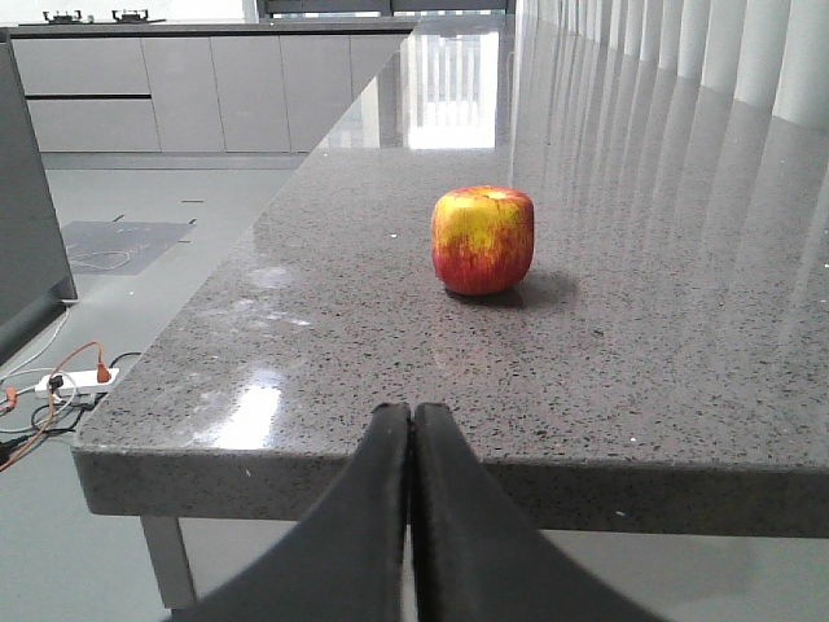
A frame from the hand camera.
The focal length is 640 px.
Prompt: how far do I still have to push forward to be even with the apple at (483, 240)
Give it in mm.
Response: 274 mm

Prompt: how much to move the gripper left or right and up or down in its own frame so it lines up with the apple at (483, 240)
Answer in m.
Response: 0.047 m right; 0.040 m down

